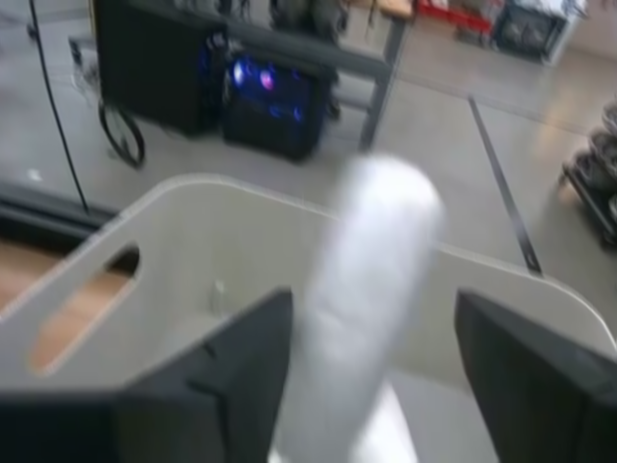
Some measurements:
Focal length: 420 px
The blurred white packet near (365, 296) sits 0.2 in from the gripper's fingertips.
